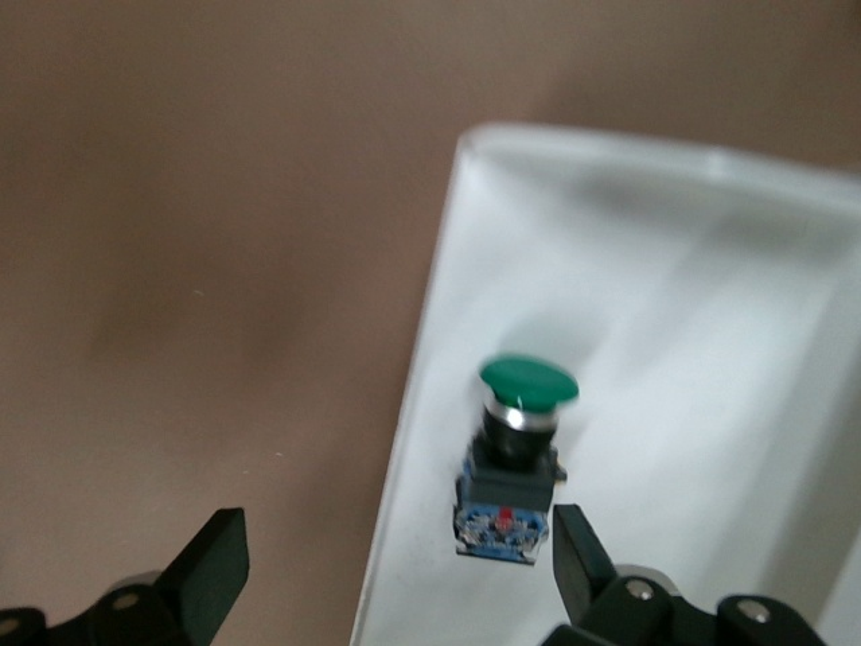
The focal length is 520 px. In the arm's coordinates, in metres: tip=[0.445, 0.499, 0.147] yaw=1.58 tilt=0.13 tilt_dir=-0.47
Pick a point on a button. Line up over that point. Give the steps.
Button: at (517, 450)
Going straight down, the gripper lands at: (427, 374)
Error right in the image ~ 0.047 m
Error up in the image ~ -0.022 m
Image right, in the arm's axes = (cos(yaw), sin(yaw)) = (cos(1.58), sin(1.58)) = (-0.009, 1.000)
Image up, in the arm's axes = (-sin(yaw), cos(yaw)) = (-1.000, -0.009)
Move = error right * image right + error up * image up = 0.047 * (-0.009, 1.000) + (-0.022) * (-1.000, -0.009) = (0.022, 0.047) m
Goal = tip + move = (0.445, 0.499) + (0.022, 0.047) = (0.467, 0.546) m
Distance to move = sqrt(0.022**2 + 0.047**2) = 0.052 m
Lined up before the move (within 0.02 m)? 0.052 >= 0.02, so no
